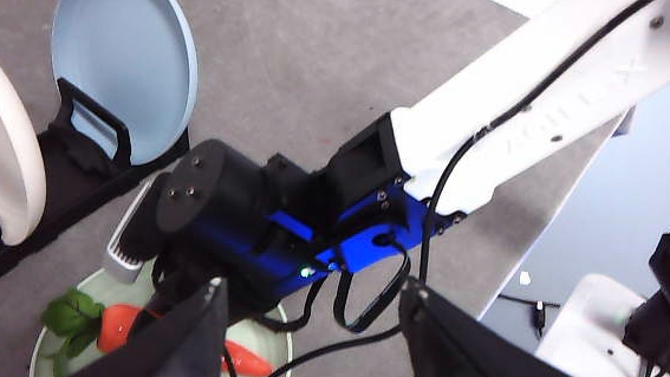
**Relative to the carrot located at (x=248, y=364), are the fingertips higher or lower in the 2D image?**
Higher.

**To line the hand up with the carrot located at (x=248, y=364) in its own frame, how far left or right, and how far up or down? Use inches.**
Left by 2.2 in and down by 8.6 in.

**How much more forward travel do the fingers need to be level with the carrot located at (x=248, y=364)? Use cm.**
24.7 cm.

